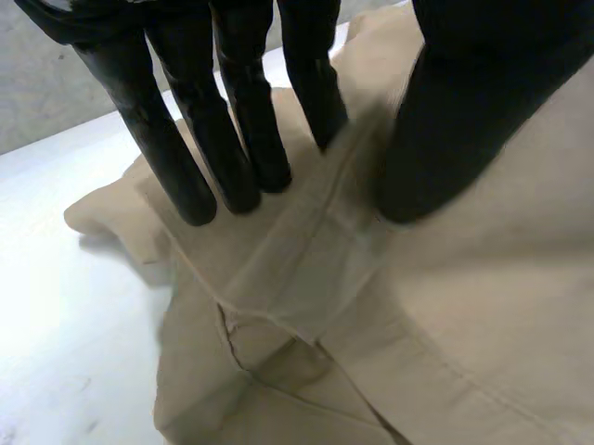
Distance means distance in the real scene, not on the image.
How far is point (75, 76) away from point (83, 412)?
0.588 m

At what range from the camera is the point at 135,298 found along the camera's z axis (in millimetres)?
216

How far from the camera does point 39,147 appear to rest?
55.2 centimetres

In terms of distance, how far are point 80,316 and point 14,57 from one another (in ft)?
1.727

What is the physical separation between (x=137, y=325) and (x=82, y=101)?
0.549m

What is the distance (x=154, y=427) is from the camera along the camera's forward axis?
149 millimetres

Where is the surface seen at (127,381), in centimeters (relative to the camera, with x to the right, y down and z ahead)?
(-8.0, 7.4, 17.1)

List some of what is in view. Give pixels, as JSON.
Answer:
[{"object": "raised hem strip", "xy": [306, 251]}]

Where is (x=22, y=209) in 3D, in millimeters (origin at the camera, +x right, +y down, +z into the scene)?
(-281, -16, 369)

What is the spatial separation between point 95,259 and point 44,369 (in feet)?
0.294

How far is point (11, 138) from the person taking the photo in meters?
0.572

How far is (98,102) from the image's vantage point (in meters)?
0.609

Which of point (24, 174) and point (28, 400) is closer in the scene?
point (28, 400)

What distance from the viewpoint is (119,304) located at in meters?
0.215

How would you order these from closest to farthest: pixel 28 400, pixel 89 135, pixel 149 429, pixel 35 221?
pixel 149 429 → pixel 28 400 → pixel 35 221 → pixel 89 135

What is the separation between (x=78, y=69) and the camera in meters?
0.577

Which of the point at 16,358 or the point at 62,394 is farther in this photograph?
the point at 16,358

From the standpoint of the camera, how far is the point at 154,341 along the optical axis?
7.31 inches
